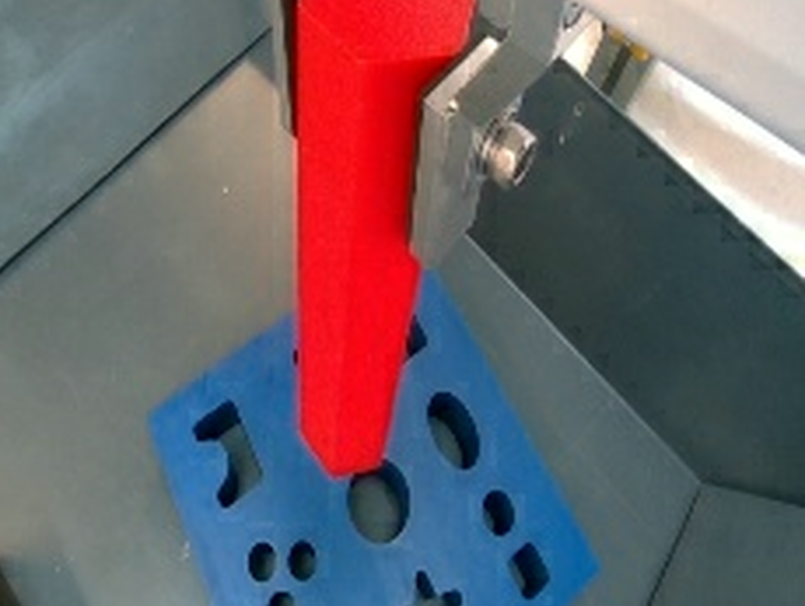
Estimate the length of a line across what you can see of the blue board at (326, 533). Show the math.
True size ≈ 23.5 cm
Opposite edges: (205, 576), (538, 459)
Size in the image = sqrt((538 - 205)^2 + (576 - 459)^2) = 353 px
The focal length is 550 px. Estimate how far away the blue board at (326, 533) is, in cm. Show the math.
Distance from the camera = focal length * true size / size in the image = 550 * 23.5 / 353 = 36.6 cm
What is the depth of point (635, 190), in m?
0.384
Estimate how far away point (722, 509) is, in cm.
40.8
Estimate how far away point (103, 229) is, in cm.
48.9
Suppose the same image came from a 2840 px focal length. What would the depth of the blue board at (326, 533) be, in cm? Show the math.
Distance from the camera = focal length * true size / size in the image = 2840 * 23.5 / 353 = 189.1 cm
